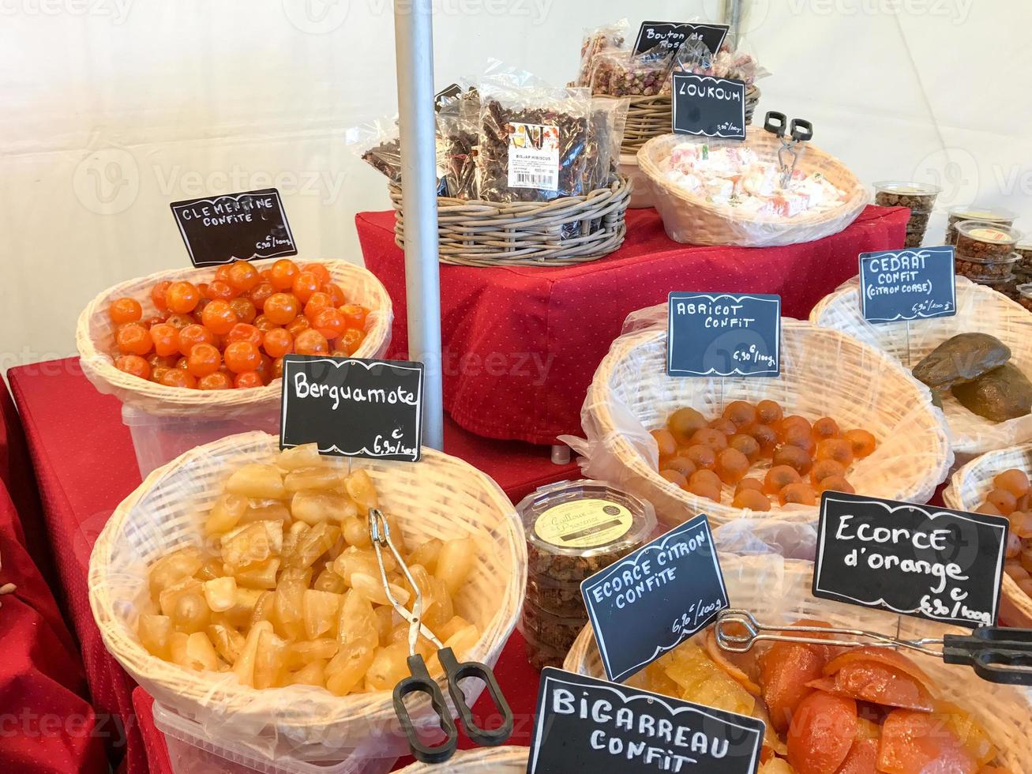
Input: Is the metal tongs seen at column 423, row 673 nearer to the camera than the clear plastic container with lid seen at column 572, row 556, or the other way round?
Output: The metal tongs.
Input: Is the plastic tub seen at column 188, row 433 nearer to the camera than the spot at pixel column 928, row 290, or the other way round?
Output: The plastic tub seen at column 188, row 433.
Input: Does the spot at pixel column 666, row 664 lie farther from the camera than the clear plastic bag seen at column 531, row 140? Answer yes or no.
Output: No.
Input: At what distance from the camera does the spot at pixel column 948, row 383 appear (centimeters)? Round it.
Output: 153 cm.
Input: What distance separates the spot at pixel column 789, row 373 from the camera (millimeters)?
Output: 1518 mm.
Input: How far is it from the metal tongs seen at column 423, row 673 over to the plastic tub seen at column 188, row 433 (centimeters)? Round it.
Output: 55 cm.
